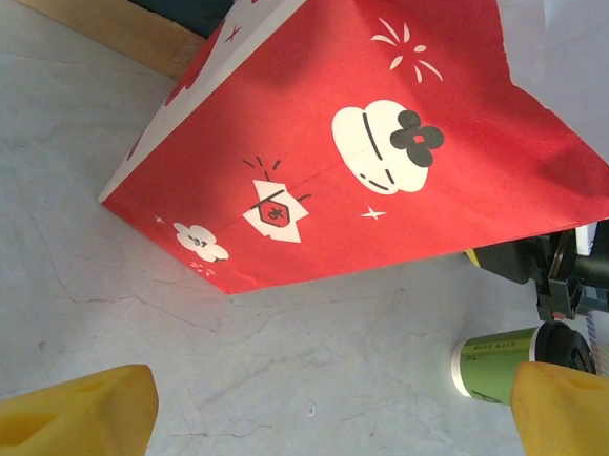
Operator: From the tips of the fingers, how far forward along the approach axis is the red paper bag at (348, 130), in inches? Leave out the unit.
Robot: 2.9
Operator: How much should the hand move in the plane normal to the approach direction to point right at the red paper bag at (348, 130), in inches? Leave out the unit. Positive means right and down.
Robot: [0.2, -1.6]
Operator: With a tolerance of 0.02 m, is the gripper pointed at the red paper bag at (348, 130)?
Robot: No.
